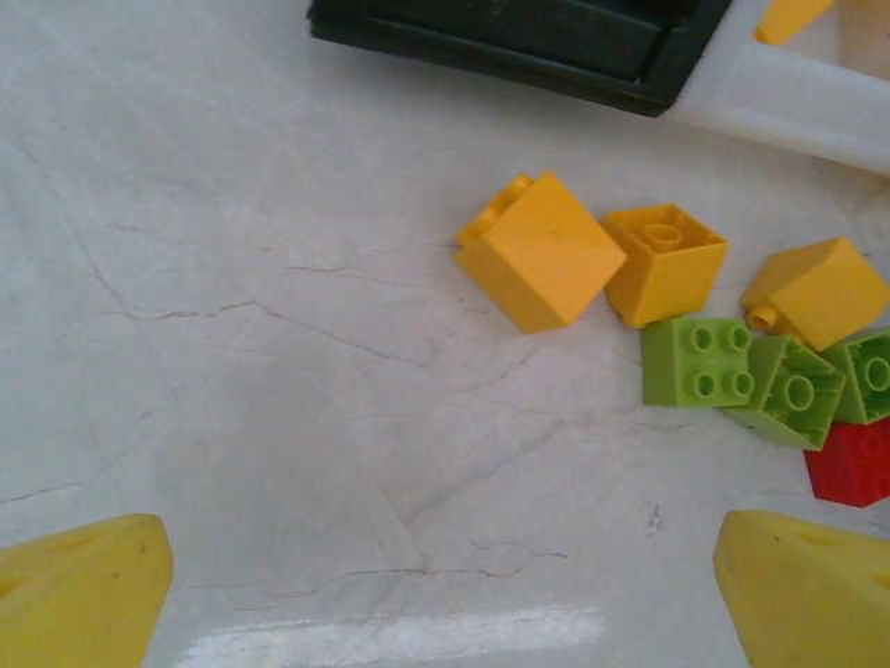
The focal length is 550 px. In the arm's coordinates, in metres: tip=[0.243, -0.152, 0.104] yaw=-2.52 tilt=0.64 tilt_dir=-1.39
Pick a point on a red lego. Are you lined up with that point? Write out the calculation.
Red lego: pixel (851, 469)
Spot straight below the gripper: (357, 477)
Offset right in the picture ≈ 0.185 m
Offset up in the picture ≈ -0.003 m
Picture right, in the arm's axes = (cos(yaw), sin(yaw)) = (cos(-2.52), sin(-2.52)) = (-0.813, -0.582)
Picture up, in the arm's axes = (-sin(yaw), cos(yaw)) = (0.582, -0.813)
Move = offset right × picture right + offset up × picture up = 0.185 × (-0.813, -0.582) + (-0.003) × (0.582, -0.813) = (-0.152, -0.105) m
Target = tip + move = (0.243, -0.152) + (-0.152, -0.105) = (0.091, -0.257) m
Distance to move = √((-0.152)² + (-0.105)²) = 0.185 m
Lined up (within 0.02 m)? 0.185 ≥ 0.02, so no
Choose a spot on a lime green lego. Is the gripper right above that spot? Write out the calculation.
Lime green lego: pixel (693, 355)
Spot straight below the gripper: (357, 477)
Offset right in the picture ≈ 0.113 m
Offset up in the picture ≈ 0.039 m
Picture right, in the arm's axes = (cos(yaw), sin(yaw)) = (cos(-2.52), sin(-2.52)) = (-0.813, -0.582)
Picture up, in the arm's axes = (-sin(yaw), cos(yaw)) = (0.582, -0.813)
Move = offset right × picture right + offset up × picture up = 0.113 × (-0.813, -0.582) + 0.039 × (0.582, -0.813) = (-0.069, -0.097) m
Target = tip + move = (0.243, -0.152) + (-0.069, -0.097) = (0.174, -0.249) m
Distance to move = √((-0.069)² + (-0.097)²) = 0.119 m
Lined up (within 0.02 m)? 0.119 ≥ 0.02, so no
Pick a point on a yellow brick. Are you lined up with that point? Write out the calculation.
Yellow brick: pixel (665, 279)
Spot straight below the gripper: (357, 477)
Offset right in the picture ≈ 0.098 m
Offset up in the picture ≈ 0.064 m
Picture right, in the arm's axes = (cos(yaw), sin(yaw)) = (cos(-2.52), sin(-2.52)) = (-0.813, -0.582)
Picture up, in the arm's axes = (-sin(yaw), cos(yaw)) = (0.582, -0.813)
Move = offset right × picture right + offset up × picture up = 0.098 × (-0.813, -0.582) + 0.064 × (0.582, -0.813) = (-0.042, -0.109) m
Target = tip + move = (0.243, -0.152) + (-0.042, -0.109) = (0.201, -0.261) m
Distance to move = √((-0.042)² + (-0.109)²) = 0.117 m
Lined up (within 0.02 m)? 0.117 ≥ 0.02, so no
